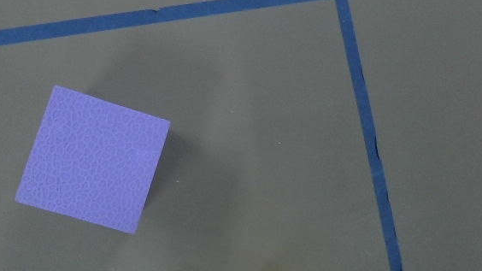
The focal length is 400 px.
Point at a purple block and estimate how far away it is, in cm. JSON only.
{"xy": [92, 163], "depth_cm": 19.6}
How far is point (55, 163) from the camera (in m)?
0.194
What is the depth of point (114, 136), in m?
0.199
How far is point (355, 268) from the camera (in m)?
0.282
